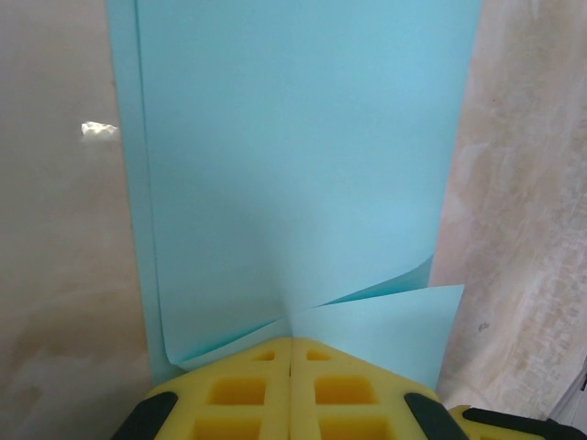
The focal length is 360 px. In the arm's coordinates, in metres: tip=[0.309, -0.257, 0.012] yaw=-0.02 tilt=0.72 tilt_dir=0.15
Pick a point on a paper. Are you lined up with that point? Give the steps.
Paper: at (290, 126)
Spot straight below the gripper: (288, 353)
Error right in the picture ≈ 0.000 m
Error up in the picture ≈ 0.057 m
Picture right, in the arm's axes = (cos(yaw), sin(yaw)) = (cos(-0.02), sin(-0.02)) = (1.000, -0.020)
Picture up, in the arm's axes = (-sin(yaw), cos(yaw)) = (0.020, 1.000)
Move = error right * picture right + error up * picture up = 0.000 * (1.000, -0.020) + 0.057 * (0.020, 1.000) = (0.001, 0.057) m
New position = tip + move = (0.309, -0.257) + (0.001, 0.057) = (0.310, -0.200) m
Distance to move = sqrt(0.001^2 + 0.057^2) = 0.057 m
Lined up (within 0.02 m)? 0.057 >= 0.02, so no
